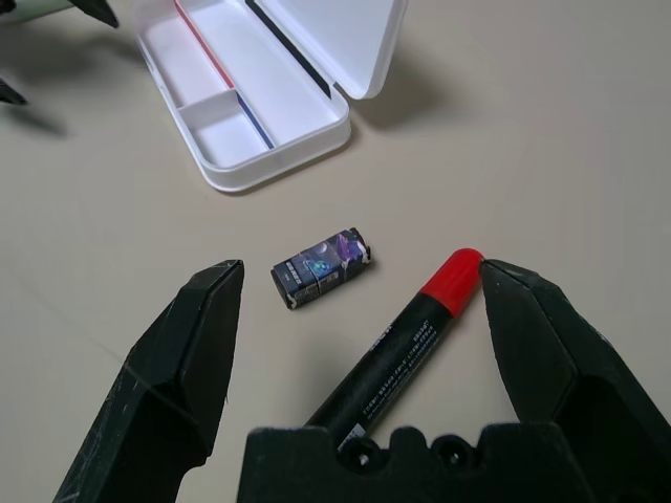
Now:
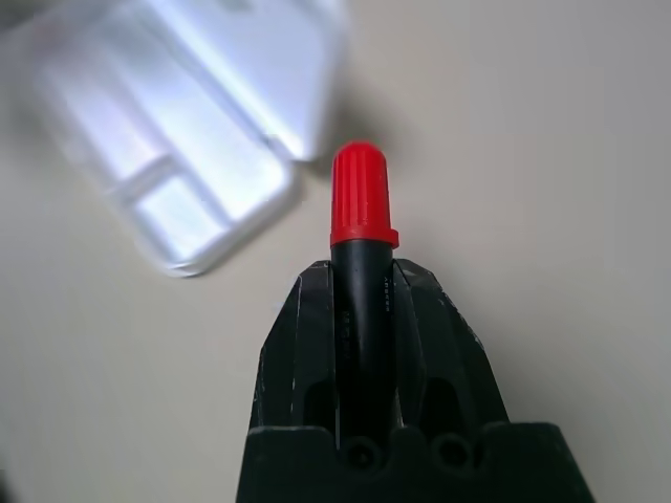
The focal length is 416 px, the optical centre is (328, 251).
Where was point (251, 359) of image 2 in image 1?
hidden
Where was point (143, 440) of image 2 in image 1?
hidden
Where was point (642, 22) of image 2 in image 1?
[591, 20]
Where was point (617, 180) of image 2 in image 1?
[606, 142]
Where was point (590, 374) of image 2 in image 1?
[635, 335]
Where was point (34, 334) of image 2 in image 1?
out of view
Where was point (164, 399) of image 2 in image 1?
hidden
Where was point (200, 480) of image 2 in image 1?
out of view
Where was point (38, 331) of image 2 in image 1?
out of view
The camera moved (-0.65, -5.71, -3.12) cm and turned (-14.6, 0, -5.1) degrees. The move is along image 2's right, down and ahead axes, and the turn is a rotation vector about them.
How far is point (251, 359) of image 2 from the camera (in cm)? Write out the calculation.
Same point in image 1: hidden, so can't triangulate
Depth by eye ≈ 20.0 cm
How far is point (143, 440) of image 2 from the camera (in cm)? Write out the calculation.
Same point in image 1: hidden, so can't triangulate
Depth by eye ≈ 18.9 cm
